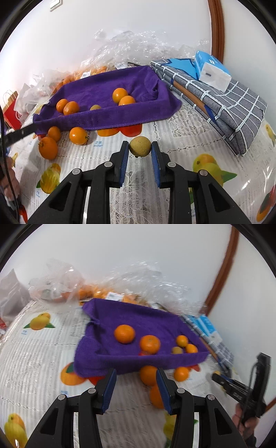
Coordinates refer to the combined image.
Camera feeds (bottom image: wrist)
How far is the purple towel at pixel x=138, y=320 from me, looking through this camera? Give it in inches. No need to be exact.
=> 12 in
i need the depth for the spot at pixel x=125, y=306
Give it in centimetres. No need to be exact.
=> 30 cm
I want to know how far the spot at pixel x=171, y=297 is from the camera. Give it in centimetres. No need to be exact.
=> 48 cm
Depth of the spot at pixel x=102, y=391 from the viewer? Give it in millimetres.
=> 74 mm
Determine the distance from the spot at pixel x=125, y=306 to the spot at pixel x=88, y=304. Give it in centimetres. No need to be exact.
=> 11 cm
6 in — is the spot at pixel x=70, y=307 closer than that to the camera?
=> no
